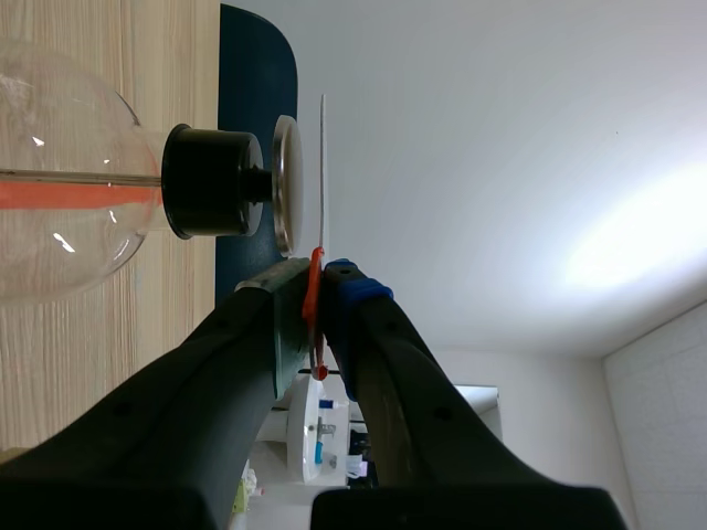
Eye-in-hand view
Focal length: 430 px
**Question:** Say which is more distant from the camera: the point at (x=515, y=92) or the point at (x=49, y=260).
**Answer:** The point at (x=515, y=92) is further.

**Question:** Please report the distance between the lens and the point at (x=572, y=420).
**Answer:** 2.379 m.

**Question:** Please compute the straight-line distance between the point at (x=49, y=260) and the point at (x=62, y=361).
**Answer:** Somewhere around 0.172 m.

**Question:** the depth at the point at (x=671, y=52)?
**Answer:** The point at (x=671, y=52) sits about 0.928 m away.

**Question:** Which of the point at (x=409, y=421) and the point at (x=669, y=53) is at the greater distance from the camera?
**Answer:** The more distant is the point at (x=669, y=53).

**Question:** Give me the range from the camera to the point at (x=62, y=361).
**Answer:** The camera is 0.273 m from the point at (x=62, y=361).

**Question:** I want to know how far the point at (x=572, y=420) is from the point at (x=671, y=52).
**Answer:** They're about 2.035 m apart.

